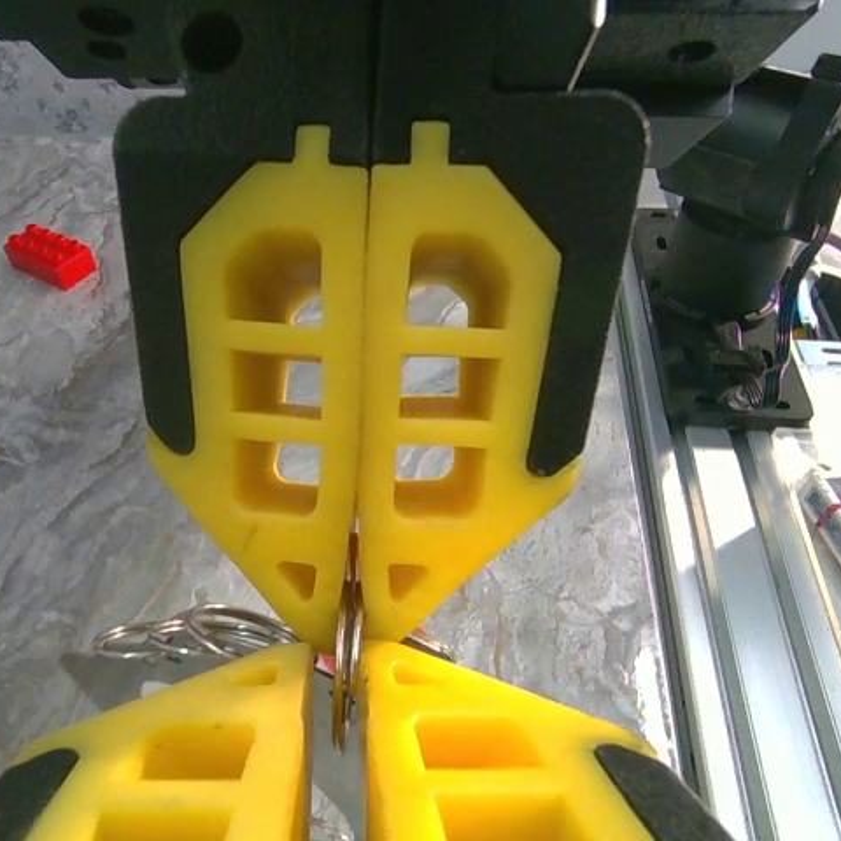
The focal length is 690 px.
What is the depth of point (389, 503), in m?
0.082
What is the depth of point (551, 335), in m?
0.072
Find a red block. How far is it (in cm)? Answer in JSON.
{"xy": [39, 253], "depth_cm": 48.9}
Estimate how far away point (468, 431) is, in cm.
7.8
